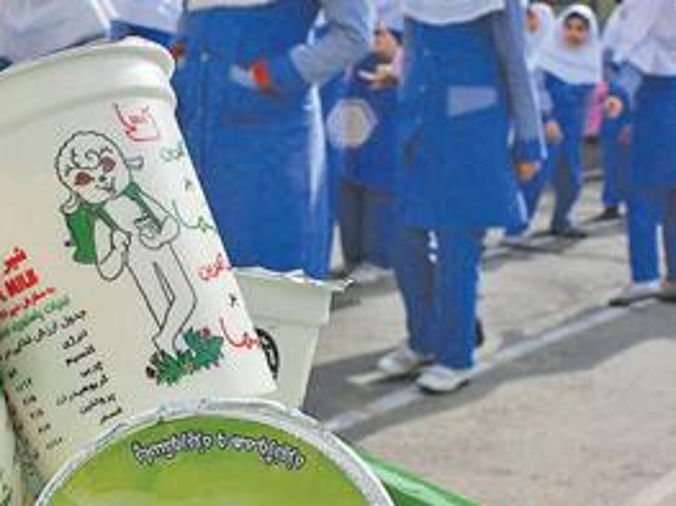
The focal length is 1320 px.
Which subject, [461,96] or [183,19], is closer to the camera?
[183,19]

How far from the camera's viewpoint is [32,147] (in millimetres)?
1402

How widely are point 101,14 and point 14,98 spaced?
142 inches

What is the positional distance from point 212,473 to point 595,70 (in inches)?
373

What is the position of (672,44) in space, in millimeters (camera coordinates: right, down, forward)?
(1797, -1124, 7171)

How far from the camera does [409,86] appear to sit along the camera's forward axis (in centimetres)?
528

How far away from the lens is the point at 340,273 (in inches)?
328

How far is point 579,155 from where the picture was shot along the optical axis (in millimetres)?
10199

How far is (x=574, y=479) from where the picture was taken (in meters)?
4.56

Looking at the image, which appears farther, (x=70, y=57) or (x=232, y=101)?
(x=232, y=101)

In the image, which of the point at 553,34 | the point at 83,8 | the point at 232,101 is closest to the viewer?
the point at 232,101

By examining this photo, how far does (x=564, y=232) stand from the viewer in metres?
10.1

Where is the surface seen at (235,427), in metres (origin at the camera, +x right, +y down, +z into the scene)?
(-0.10, 0.16, 1.23)

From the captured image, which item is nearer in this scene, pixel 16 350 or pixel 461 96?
pixel 16 350

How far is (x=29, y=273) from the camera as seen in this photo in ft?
4.57

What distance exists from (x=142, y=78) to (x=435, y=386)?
4108 mm

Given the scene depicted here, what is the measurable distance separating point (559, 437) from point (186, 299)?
3.78m

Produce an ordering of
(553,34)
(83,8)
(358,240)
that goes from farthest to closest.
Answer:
(553,34)
(358,240)
(83,8)

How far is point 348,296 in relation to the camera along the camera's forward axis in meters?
7.46

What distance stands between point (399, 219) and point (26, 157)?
4050 mm

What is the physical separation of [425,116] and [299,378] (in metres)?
3.43

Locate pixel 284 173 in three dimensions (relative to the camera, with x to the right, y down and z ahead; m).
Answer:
(-0.16, -0.24, 3.92)

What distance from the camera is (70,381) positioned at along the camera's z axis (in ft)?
4.51
